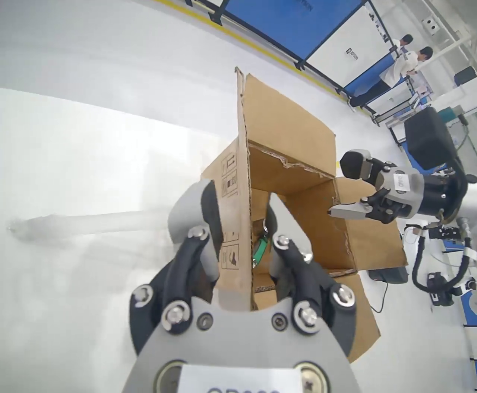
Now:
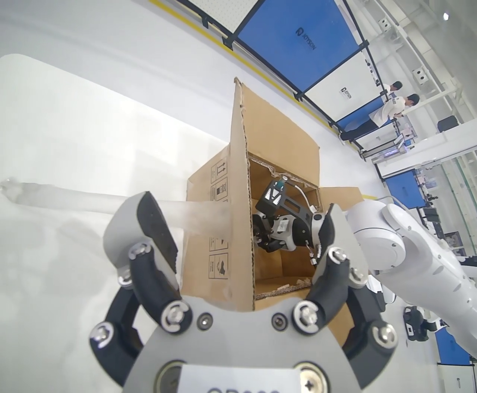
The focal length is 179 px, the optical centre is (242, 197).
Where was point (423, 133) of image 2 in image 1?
[439, 89]
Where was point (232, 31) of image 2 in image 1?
[219, 4]
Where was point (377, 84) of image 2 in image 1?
[385, 39]
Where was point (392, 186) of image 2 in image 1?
[409, 150]
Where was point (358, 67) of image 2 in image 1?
[362, 23]
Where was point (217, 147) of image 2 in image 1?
[210, 145]
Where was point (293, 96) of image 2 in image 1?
[294, 65]
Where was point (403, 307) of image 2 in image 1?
[426, 273]
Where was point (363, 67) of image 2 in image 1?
[368, 22]
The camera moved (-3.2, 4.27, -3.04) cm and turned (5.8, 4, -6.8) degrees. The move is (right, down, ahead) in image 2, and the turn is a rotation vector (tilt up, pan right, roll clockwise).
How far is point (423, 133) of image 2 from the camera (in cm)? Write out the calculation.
In image 1: (439, 89)
Lens distortion: too large to triangulate
Depth by eye ≈ 521.2 cm
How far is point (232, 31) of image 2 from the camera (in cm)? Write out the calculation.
In image 1: (219, 4)
Lens distortion: too large to triangulate
Depth by eye ≈ 188.6 cm
